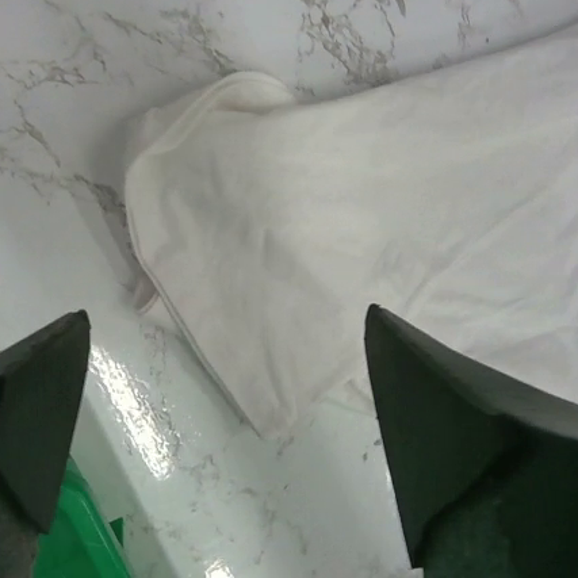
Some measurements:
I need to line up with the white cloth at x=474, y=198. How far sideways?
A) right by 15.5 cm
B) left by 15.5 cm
A)
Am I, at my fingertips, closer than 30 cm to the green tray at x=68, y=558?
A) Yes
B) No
A)
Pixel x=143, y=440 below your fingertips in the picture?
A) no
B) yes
B)
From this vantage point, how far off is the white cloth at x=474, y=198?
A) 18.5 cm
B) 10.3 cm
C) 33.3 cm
C)
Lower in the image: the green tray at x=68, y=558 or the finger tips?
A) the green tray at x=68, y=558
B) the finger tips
A)
